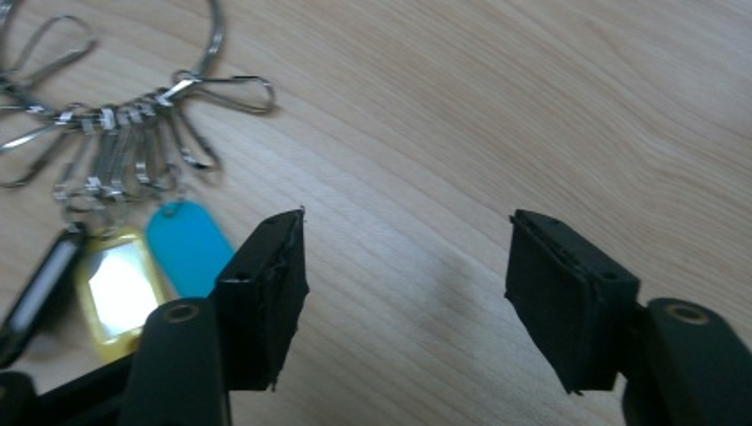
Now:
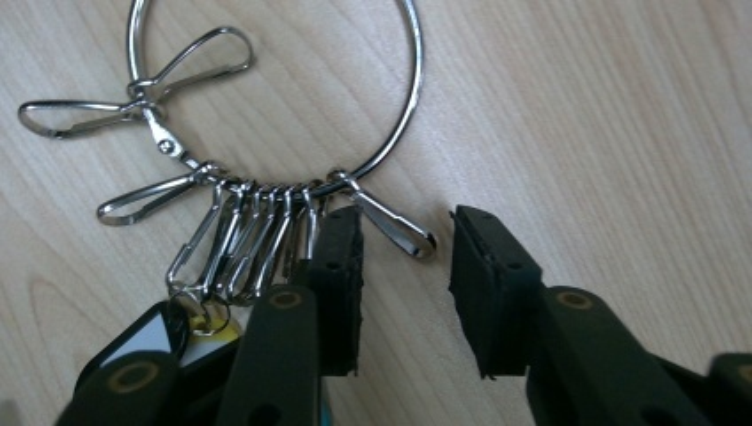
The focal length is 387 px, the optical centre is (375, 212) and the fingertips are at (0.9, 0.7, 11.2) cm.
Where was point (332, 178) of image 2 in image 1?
[177, 79]
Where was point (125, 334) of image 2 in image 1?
[39, 268]
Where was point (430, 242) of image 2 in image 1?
[268, 94]
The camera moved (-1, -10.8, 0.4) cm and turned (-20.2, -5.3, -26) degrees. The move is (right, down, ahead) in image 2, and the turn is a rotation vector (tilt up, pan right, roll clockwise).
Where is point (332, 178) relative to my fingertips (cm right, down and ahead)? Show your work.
Match in image 1: (177, 79)
Lens distortion: small
With the camera's turn undone = (177, 79) rotated by (20.2, 5.3, 26) degrees = (303, -180)
Disparity in y = -180 - 178 = -358 px
Pixels from centre = -180 - 212 = -392 px
Depth = (focal length * move down - pixels from centre * move ahead) / disparity = (387 * (-10.8) - (-392) * 0.4) / (-358) = (-4179.6 - (-156.8)) / (-358) = -4022.8 / (-358) = 11.2 cm
Right of the camera = (x - centre x) * depth / focal length = (332 - 375) * 11.2 / 387 = -1.2 cm
Down from the camera = (y - centre y) * depth / focal length = (178 - 212) * 11.2 / 387 = -1.0 cm
Offset = (right, down, depth) - fingertips = (-1.2, -1.0, 11.2) - (0.9, 0.7, 11.2) = (-2.1, -1.7, 0.0) cm
Would closing now pinch that exact spot? maybe
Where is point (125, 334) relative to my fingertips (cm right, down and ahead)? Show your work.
Match in image 1: (39, 268)
Lens distortion: small
With the camera's turn undone = (39, 268) rotated by (20.2, 5.3, 26) degrees = (113, -12)
Disparity in y = -12 - 334 = -346 px
Pixels from centre = -12 - 212 = -224 px
Depth = (focal length * move down - pixels from centre * move ahead) / disparity = (387 * (-10.8) - (-224) * 0.4) / (-346) = (-4179.6 - (-89.6)) / (-346) = -4090 / (-346) = 11.8 cm
Right of the camera = (x - centre x) * depth / focal length = (125 - 375) * 11.8 / 387 = -7.6 cm
Down from the camera = (y - centre y) * depth / focal length = (334 - 212) * 11.8 / 387 = 3.7 cm
Offset = (right, down, depth) - fingertips = (-7.6, 3.7, 11.8) - (0.9, 0.7, 11.2) = (-8.5, 3.0, 0.6) cm
Would closing now pinch that exact spot? no
